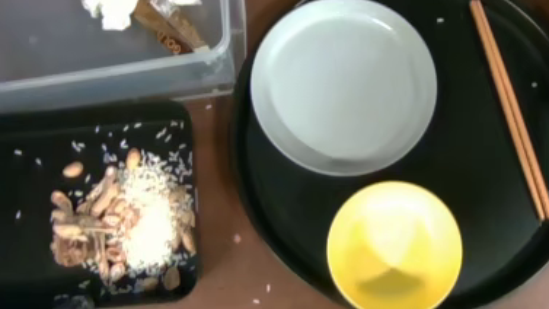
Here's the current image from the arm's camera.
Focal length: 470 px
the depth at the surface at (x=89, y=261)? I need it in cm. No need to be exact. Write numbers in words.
forty-eight centimetres
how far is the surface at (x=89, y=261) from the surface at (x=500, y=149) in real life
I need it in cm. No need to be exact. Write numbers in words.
forty-two centimetres
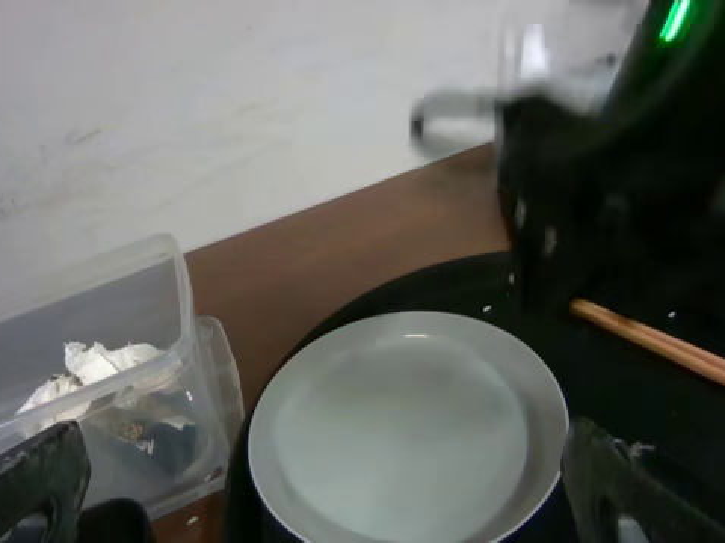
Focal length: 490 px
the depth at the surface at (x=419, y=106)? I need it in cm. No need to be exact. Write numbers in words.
sixty-five centimetres
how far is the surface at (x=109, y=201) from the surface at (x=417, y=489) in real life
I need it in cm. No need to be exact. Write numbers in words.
forty-seven centimetres
